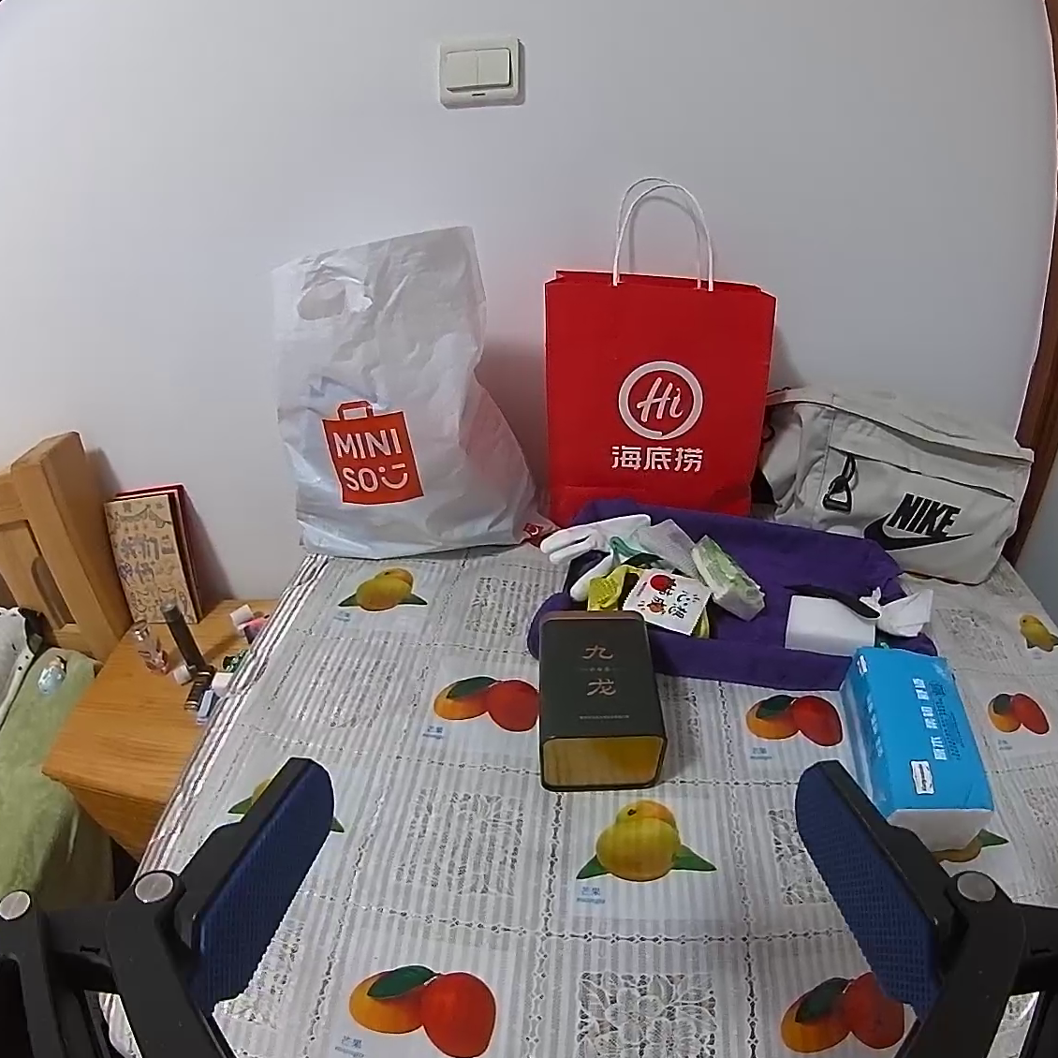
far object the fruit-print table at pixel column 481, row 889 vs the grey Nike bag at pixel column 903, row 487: The grey Nike bag
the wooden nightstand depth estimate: 63.6 cm
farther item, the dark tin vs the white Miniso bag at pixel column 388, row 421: The white Miniso bag
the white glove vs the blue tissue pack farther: The white glove
